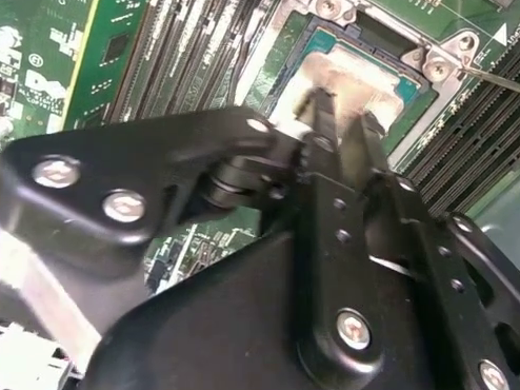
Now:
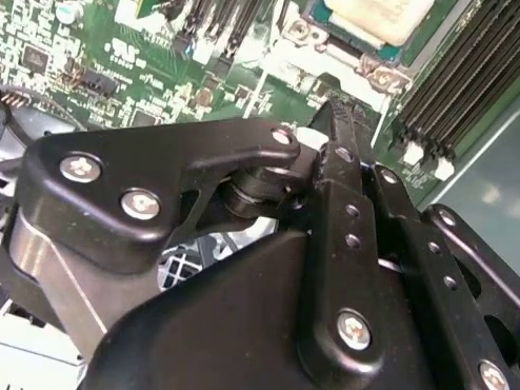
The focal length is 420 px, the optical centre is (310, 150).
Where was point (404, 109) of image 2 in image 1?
hidden
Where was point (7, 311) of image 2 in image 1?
out of view
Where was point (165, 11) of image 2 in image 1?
hidden
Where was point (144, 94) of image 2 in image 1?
hidden
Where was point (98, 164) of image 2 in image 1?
on the gripper
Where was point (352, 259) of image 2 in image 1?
on the gripper
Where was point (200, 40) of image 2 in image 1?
hidden
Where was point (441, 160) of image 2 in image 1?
hidden
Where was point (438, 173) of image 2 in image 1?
hidden
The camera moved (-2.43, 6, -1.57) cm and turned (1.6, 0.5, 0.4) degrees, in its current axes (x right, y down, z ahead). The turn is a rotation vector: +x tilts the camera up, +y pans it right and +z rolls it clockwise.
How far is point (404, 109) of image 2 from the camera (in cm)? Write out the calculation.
Same point in image 1: hidden, so can't triangulate
Estimated depth ≈ 21.7 cm
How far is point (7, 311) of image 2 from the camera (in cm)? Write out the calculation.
Same point in image 1: out of view, so can't triangulate
Estimated depth ≈ 19.9 cm
